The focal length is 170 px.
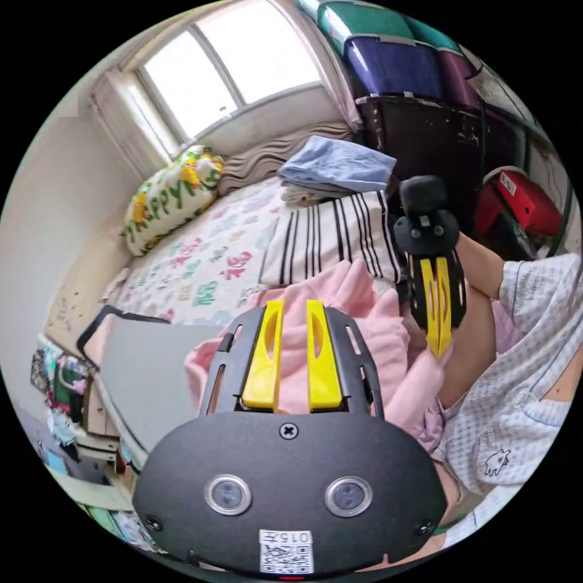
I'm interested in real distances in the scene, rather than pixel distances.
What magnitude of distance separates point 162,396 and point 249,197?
1.046 m

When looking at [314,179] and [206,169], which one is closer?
[314,179]

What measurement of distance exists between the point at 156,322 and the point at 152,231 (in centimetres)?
107.2

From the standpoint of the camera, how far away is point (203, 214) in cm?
108.1

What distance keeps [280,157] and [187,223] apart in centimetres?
87.1

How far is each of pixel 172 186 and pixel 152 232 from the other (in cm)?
47.7

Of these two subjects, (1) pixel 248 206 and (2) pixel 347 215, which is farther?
(1) pixel 248 206

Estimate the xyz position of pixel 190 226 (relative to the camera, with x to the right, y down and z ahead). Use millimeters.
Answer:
(-738, -503, 1037)

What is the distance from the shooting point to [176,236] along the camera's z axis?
1.067 meters

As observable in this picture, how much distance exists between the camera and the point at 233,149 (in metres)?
1.081

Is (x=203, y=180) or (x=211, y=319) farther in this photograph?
(x=203, y=180)

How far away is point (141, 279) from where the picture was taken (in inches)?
37.46

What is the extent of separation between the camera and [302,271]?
0.422 meters

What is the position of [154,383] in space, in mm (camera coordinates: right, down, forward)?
(-425, 265, 375)

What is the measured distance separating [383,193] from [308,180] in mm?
285

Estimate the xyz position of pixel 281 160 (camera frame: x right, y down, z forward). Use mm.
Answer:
(-80, -912, 921)

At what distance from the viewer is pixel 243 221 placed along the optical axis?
0.724 m

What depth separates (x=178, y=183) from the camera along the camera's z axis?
0.875 meters

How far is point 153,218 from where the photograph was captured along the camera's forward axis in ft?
3.321

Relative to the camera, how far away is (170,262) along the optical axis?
2.702ft

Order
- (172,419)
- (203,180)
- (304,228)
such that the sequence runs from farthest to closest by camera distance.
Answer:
(203,180) > (304,228) > (172,419)

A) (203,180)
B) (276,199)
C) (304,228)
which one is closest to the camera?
(304,228)

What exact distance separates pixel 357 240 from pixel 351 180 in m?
0.259
